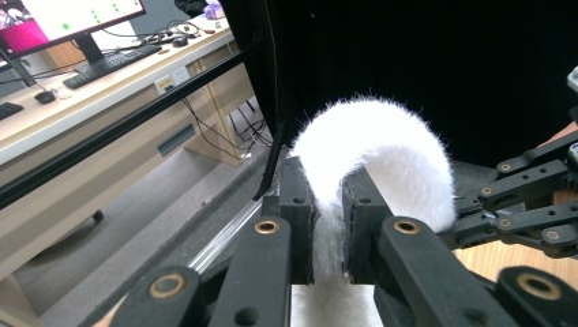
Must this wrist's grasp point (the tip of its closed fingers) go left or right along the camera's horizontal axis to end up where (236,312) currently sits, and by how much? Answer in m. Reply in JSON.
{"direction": "left", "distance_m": 0.018}

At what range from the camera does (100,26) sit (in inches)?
53.68

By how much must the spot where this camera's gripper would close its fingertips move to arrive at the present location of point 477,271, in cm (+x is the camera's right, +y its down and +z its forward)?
(28.1, 15.9, 33.9)

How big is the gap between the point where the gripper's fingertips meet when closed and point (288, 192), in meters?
0.03

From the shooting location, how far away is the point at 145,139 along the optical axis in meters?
1.32

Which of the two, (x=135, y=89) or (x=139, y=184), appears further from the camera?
(x=139, y=184)

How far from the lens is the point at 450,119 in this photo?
1.25 m

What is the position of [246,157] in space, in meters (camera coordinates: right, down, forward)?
(-0.270, -0.041, 1.852)

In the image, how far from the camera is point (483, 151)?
1247 millimetres

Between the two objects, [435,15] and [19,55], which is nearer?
[435,15]

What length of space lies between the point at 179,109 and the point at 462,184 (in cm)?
132.9

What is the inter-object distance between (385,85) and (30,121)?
4.563 feet

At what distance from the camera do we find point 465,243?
0.20 metres

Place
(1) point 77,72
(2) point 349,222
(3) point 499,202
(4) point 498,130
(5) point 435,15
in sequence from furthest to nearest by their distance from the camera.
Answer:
(1) point 77,72 > (4) point 498,130 > (5) point 435,15 > (3) point 499,202 > (2) point 349,222

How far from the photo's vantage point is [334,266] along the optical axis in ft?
0.31

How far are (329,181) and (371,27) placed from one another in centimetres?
131.3

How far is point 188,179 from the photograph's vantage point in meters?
1.80

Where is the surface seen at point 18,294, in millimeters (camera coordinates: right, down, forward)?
(-1204, 583, 1310)

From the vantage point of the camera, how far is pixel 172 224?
152.6cm

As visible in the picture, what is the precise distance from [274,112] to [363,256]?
4.843ft

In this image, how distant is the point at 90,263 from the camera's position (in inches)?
56.46

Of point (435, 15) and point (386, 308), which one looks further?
point (435, 15)

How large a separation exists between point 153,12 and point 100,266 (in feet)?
6.52

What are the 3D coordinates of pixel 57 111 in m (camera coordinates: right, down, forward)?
(-0.829, -0.189, 1.051)

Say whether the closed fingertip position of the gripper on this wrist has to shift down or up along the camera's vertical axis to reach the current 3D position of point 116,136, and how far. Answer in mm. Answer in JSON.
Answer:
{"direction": "up", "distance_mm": 90}

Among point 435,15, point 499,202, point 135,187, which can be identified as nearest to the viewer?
point 499,202

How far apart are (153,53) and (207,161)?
0.73m
